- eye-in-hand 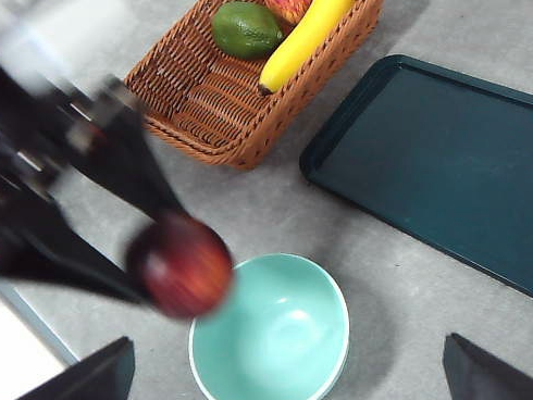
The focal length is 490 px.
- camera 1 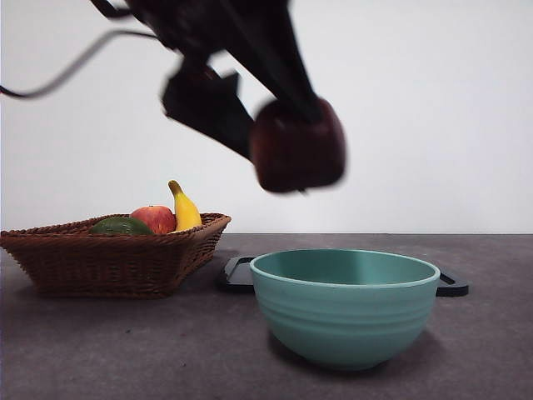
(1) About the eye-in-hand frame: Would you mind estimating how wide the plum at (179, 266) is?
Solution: approx. 5 cm
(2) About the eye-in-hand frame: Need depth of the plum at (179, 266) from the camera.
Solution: approx. 23 cm
